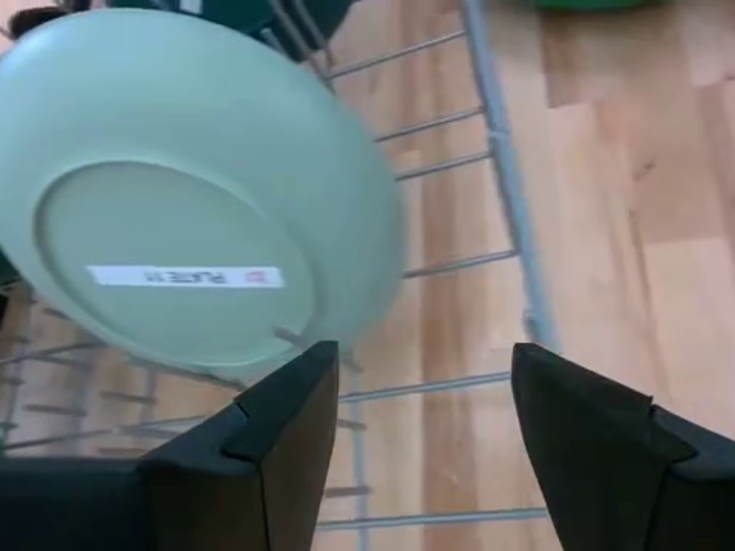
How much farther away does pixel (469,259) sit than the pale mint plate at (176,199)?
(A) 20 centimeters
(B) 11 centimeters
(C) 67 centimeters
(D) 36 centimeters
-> B
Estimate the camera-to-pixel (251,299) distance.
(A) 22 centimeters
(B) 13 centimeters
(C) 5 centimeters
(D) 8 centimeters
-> A
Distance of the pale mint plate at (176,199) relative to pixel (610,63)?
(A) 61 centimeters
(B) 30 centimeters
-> B
